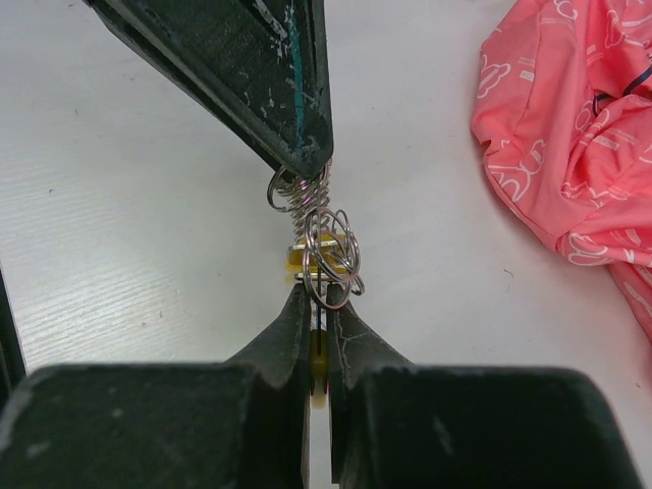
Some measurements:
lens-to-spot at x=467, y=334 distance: 27 cm
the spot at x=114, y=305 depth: 22 cm
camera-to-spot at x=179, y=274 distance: 24 cm
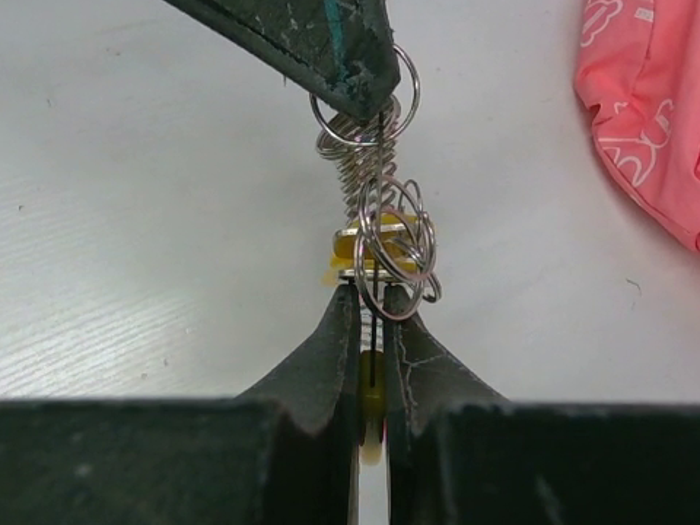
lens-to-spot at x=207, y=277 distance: 27 cm
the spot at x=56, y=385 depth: 25 cm
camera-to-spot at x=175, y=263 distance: 27 cm
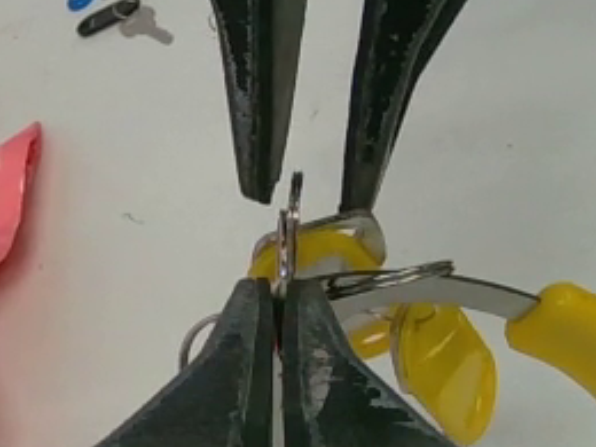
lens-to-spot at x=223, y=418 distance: 9 cm
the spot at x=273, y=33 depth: 14 cm
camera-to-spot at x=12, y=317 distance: 47 cm
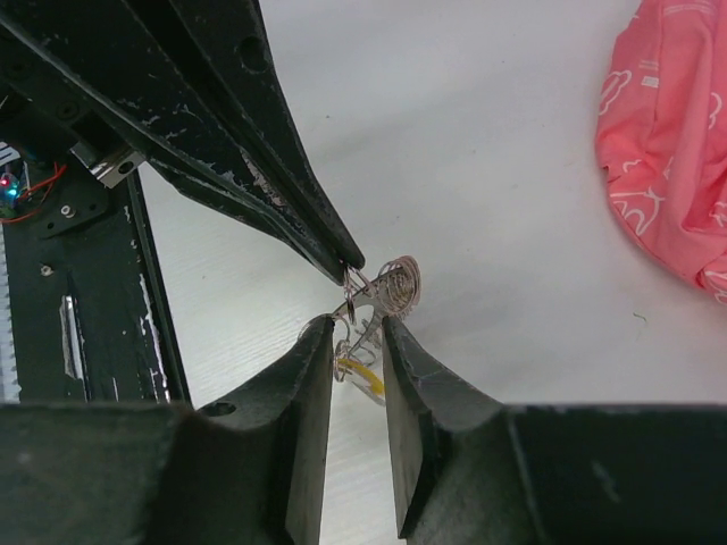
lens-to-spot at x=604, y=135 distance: 32 cm
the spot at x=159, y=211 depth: 38 cm
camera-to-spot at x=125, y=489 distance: 3 cm
